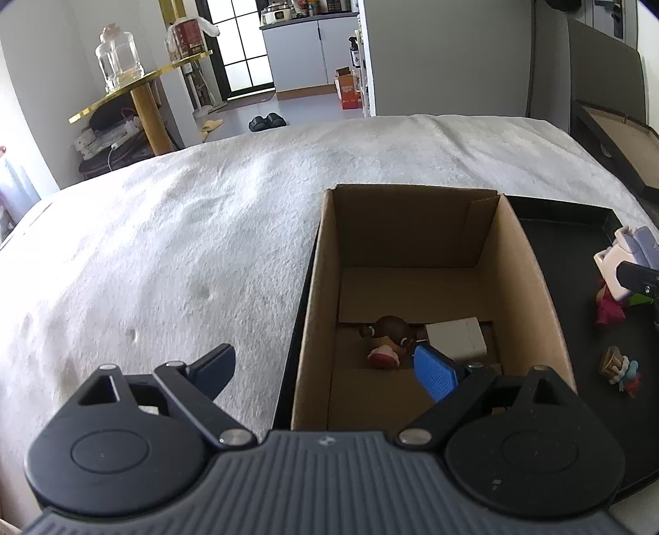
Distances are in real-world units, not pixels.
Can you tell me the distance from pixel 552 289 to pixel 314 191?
33.9 cm

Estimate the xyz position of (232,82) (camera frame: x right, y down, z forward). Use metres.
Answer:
(-0.961, -1.982, 2.625)

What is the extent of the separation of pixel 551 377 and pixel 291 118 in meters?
2.251

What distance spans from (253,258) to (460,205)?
0.744ft

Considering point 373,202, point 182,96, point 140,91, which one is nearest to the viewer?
point 373,202

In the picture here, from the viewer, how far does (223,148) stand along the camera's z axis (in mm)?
641

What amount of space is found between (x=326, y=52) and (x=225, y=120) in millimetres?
1038

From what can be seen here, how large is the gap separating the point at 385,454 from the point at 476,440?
0.021 meters

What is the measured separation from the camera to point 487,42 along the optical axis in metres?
1.023

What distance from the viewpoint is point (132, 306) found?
1.063 feet

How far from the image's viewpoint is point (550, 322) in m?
0.140

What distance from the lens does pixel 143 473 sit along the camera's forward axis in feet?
0.138

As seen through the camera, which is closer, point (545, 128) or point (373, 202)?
point (373, 202)

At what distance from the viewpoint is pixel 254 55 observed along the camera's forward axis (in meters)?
2.415

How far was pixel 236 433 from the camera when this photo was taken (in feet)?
0.198

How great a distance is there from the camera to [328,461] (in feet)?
0.171

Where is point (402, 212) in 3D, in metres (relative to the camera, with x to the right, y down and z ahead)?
(0.064, -0.050, 0.246)

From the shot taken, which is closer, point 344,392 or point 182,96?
point 344,392

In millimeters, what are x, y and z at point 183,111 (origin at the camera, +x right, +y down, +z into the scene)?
(-832, -951, 1478)

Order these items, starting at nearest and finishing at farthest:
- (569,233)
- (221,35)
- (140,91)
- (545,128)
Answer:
(569,233), (545,128), (140,91), (221,35)

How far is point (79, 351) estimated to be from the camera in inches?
11.25

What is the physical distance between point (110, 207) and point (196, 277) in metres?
0.425

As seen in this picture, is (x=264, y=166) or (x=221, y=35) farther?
(x=221, y=35)
